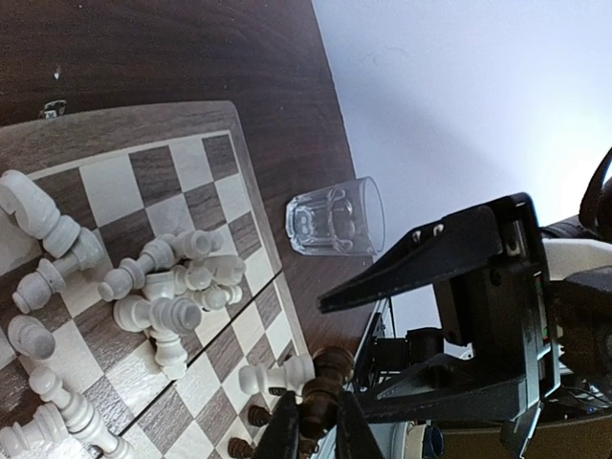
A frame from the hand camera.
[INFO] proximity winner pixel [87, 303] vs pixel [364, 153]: pixel [87, 303]
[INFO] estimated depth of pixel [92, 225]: 12.2 centimetres
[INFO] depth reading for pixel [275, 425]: 7.1 centimetres
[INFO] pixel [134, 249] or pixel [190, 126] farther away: pixel [190, 126]
